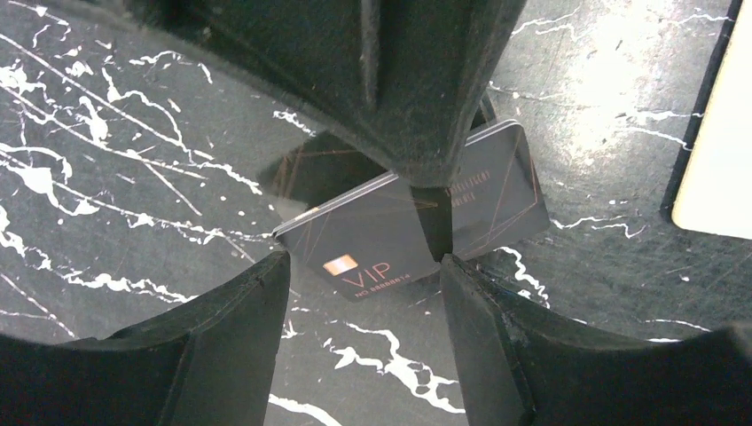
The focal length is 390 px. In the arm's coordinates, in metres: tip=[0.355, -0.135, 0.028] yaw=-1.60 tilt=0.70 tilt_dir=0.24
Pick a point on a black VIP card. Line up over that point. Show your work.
Black VIP card: pixel (381, 240)
Spot straight below the gripper: (362, 262)
Error right in the picture ≈ 0.007 m
Error up in the picture ≈ 0.009 m
Picture right, in the arm's axes = (cos(yaw), sin(yaw)) = (cos(-1.60), sin(-1.60)) = (-0.029, -1.000)
Picture up, in the arm's axes = (-sin(yaw), cos(yaw)) = (1.000, -0.029)
Move = error right × picture right + error up × picture up = 0.007 × (-0.029, -1.000) + 0.009 × (1.000, -0.029) = (0.009, -0.007) m
Goal = tip + move = (0.355, -0.135) + (0.009, -0.007) = (0.364, -0.142) m
Length of the move = √(0.009² + (-0.007)²) = 0.011 m
Lined up to begin with (within 0.02 m)? 0.011 < 0.02, so yes
